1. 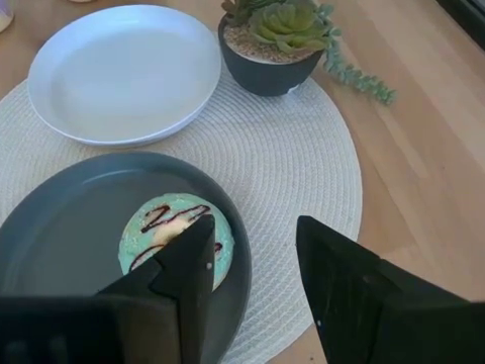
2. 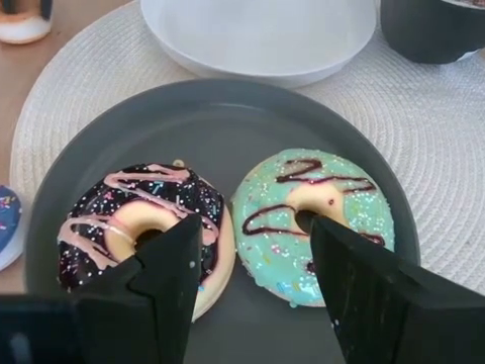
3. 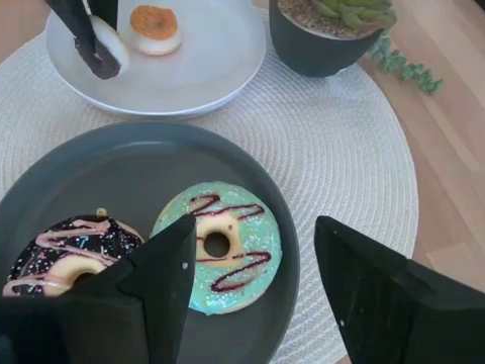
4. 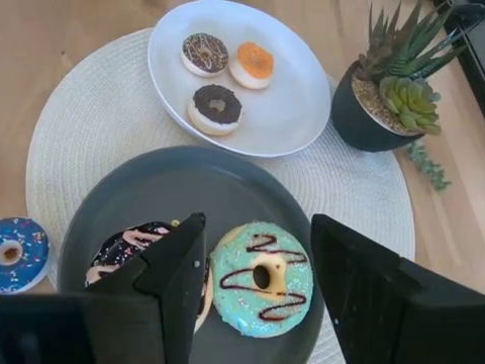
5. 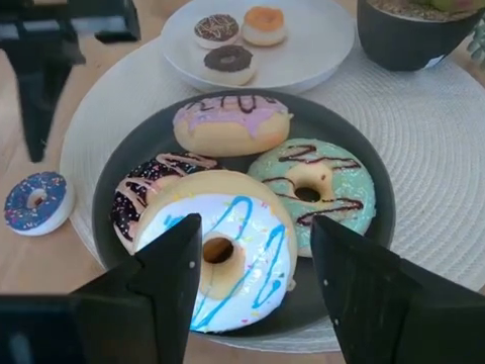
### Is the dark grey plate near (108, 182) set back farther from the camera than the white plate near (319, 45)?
No.

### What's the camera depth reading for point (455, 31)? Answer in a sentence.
I'd say 265 mm.

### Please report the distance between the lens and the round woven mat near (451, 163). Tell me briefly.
Maybe 250 mm.

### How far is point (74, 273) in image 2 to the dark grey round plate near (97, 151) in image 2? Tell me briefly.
Roughly 82 mm in a straight line.

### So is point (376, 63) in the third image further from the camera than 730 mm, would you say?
No.

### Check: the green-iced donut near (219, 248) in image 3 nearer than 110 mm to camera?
No.

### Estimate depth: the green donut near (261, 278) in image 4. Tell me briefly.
Close to 253 mm.

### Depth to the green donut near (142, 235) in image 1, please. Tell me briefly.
232 mm or so.

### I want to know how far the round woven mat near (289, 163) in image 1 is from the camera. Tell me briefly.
Somewhere near 306 mm.

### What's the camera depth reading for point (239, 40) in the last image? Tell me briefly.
Around 341 mm.

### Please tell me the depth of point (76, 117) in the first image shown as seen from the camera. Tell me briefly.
Looks like 316 mm.

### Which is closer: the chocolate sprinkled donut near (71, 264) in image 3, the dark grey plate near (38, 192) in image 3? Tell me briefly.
Looks like the chocolate sprinkled donut.

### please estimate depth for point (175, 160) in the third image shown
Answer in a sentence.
It's 250 mm away.

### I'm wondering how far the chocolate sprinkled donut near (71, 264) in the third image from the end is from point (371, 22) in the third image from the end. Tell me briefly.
Approximately 266 mm.

